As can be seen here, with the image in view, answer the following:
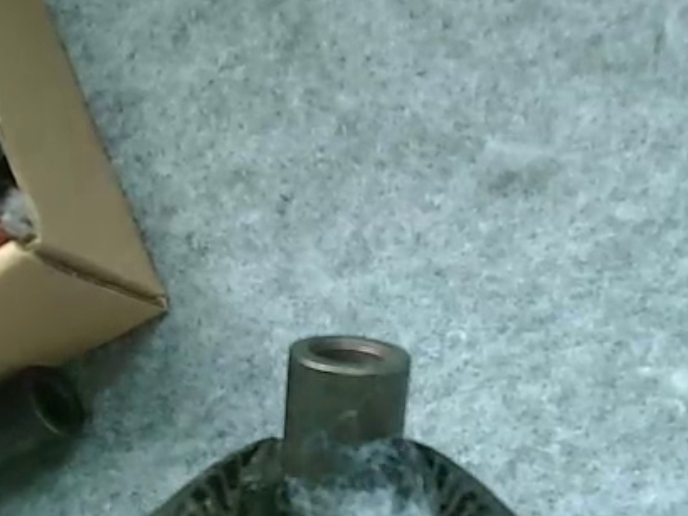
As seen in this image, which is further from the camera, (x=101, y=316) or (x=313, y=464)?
(x=101, y=316)

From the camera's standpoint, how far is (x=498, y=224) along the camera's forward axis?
0.165 metres

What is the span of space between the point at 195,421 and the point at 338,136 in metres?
0.074

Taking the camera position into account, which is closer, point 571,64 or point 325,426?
point 325,426

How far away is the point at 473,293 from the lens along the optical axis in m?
0.163

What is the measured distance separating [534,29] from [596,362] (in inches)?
3.01

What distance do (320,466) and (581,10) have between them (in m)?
0.123

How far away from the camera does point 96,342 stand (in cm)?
18.0

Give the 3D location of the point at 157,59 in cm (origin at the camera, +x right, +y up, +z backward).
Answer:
(-4.7, 5.0, -20.0)

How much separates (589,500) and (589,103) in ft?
0.278

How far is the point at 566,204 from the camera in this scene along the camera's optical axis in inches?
6.40

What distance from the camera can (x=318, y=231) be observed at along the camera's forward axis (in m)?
0.176

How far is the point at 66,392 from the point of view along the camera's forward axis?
0.179 meters

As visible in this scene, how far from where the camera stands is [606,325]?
0.506ft

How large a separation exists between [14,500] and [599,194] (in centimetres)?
15.2

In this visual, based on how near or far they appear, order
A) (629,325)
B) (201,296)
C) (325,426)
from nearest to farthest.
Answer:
(325,426)
(629,325)
(201,296)

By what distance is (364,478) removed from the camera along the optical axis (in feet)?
0.333

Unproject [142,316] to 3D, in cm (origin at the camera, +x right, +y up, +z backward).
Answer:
(-4.7, -1.4, -17.8)

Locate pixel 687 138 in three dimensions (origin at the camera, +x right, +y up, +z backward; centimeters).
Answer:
(7.2, 2.5, -15.9)

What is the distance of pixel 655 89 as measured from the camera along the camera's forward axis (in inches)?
6.44

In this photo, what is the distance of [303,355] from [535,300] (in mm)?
72

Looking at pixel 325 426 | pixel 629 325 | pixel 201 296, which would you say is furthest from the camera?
pixel 201 296

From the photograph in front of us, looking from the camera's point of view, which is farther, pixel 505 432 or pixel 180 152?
pixel 180 152
